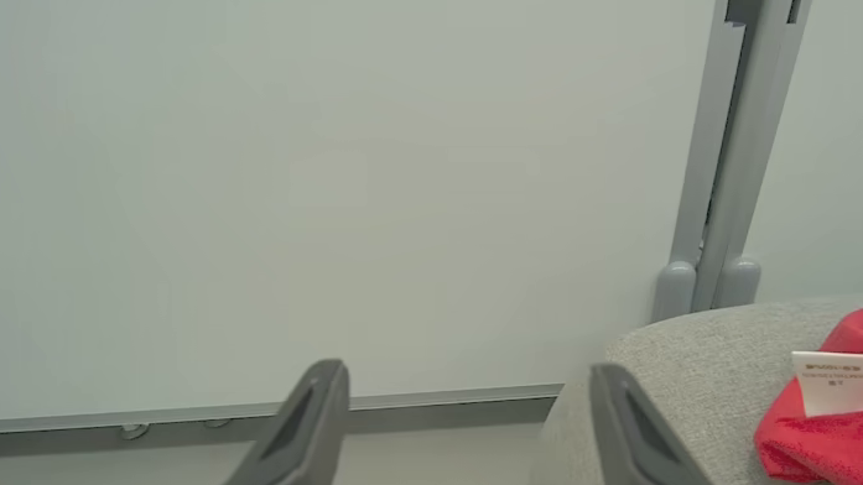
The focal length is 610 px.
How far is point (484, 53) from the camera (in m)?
0.513
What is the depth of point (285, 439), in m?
0.091
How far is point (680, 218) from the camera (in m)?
0.609
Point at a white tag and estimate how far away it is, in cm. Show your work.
Pixel: (832, 382)
Endpoints: (832, 353), (838, 413)
Size in pixels = sqrt((838 - 832)^2 + (413 - 353)^2) = 60 px
Actual size ≈ 2.3 cm
Depth = focal length * actual size / size in pixels = 610 * 2.3 / 60 = 23.4 cm
